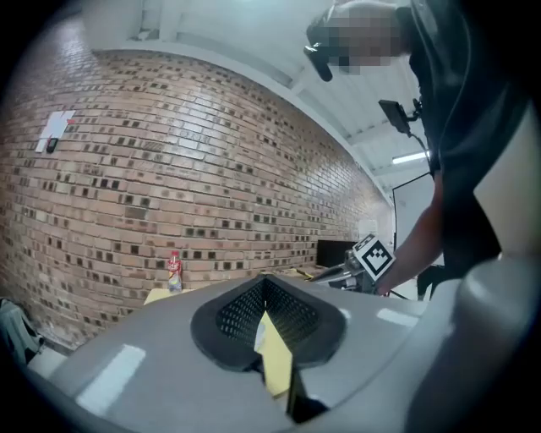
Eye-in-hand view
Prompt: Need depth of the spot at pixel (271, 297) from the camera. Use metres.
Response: 0.097 m

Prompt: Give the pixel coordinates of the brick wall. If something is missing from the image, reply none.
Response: (169, 170)

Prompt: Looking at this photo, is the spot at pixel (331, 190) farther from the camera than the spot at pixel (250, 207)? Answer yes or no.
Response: yes

